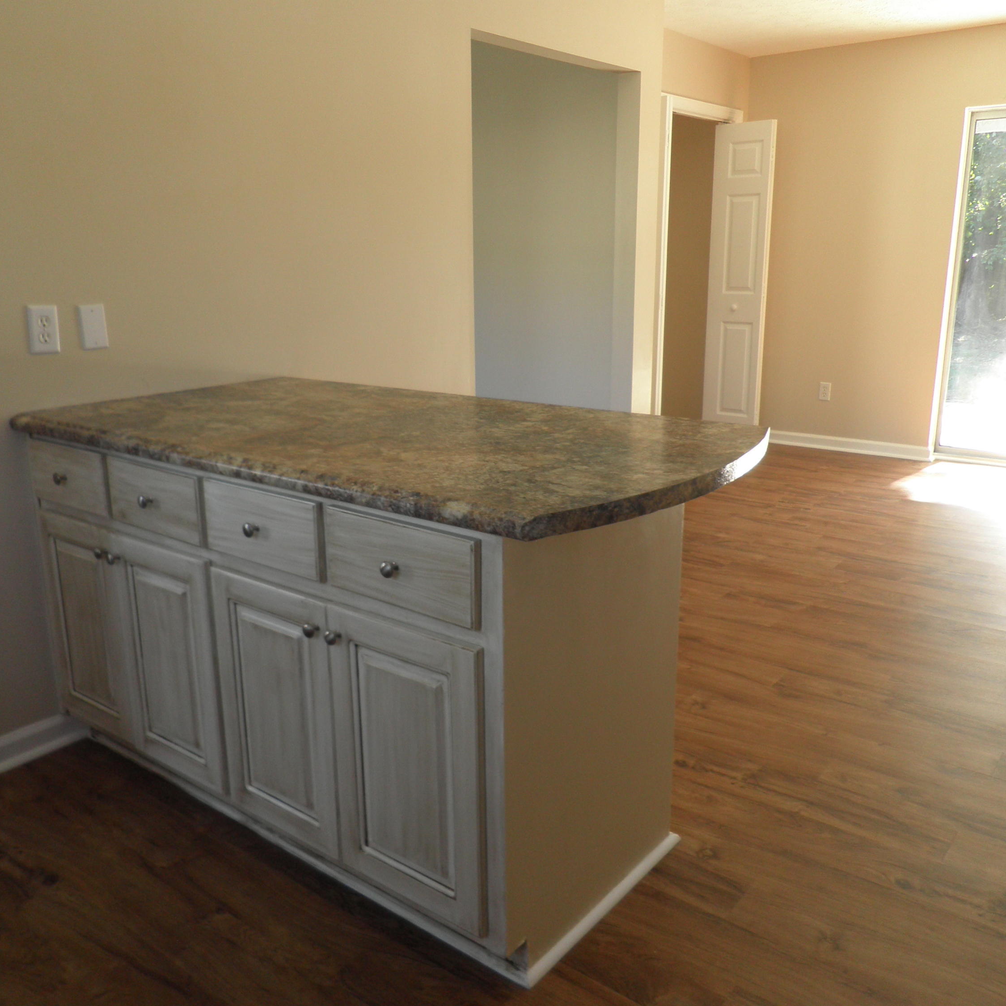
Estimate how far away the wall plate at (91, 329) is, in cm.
243.2
